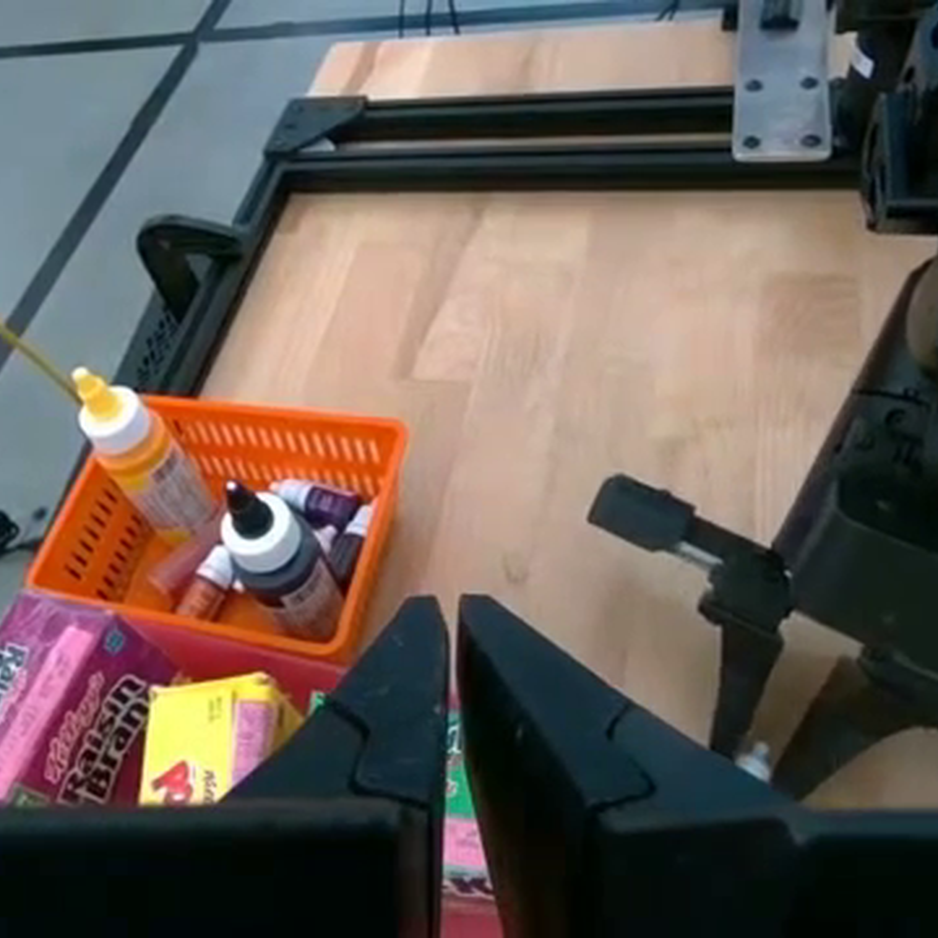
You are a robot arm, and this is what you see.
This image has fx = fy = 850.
The real-world width of the yellow-capped bottle is close to 0.033 metres.
The z-distance from the camera to the yellow-capped bottle is 0.366 metres.
The orange tray has a depth from the camera of 0.408 metres.
The real-world distance between the orange tray at (x=256, y=444) and the yellow-capped bottle at (x=139, y=454) is approximately 0.062 metres.
